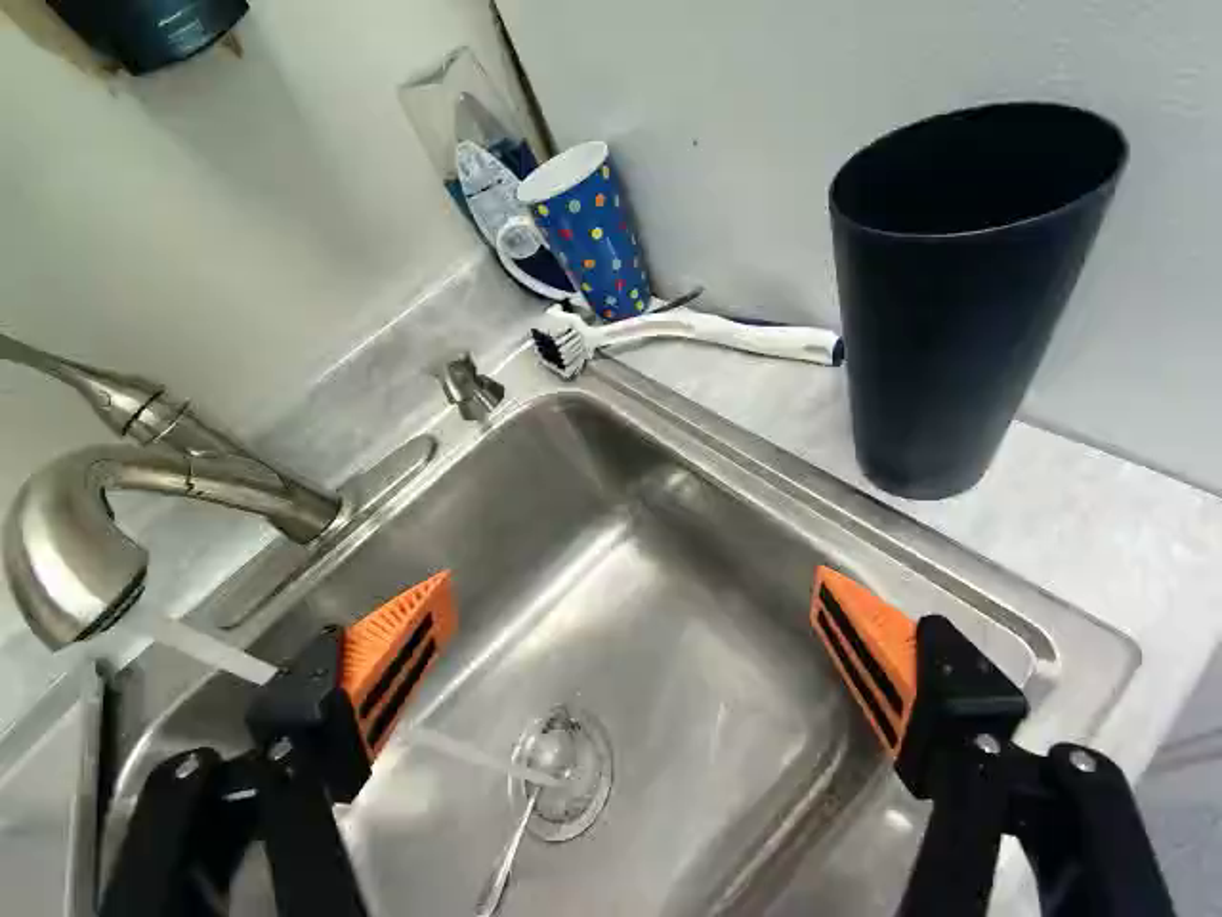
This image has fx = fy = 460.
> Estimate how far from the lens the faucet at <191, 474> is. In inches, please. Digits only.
12.3
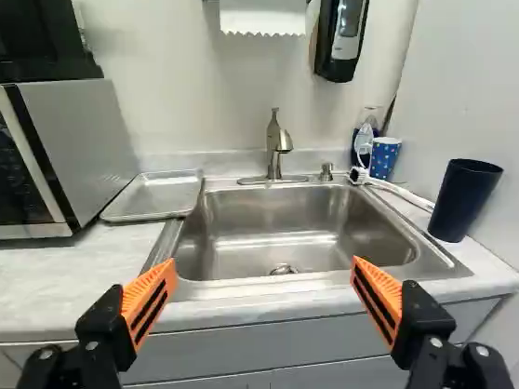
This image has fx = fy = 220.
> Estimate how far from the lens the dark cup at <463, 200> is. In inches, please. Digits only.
17.3
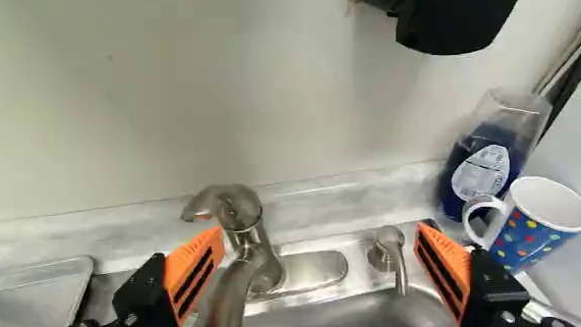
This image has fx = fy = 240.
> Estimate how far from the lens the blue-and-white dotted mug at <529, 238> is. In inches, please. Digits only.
11.7
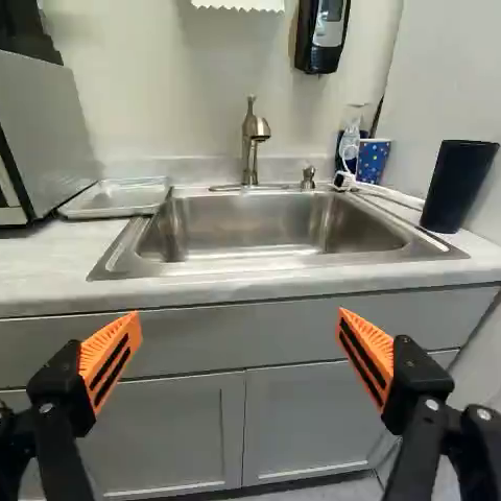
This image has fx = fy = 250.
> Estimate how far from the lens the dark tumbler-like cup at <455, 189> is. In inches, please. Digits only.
18.1
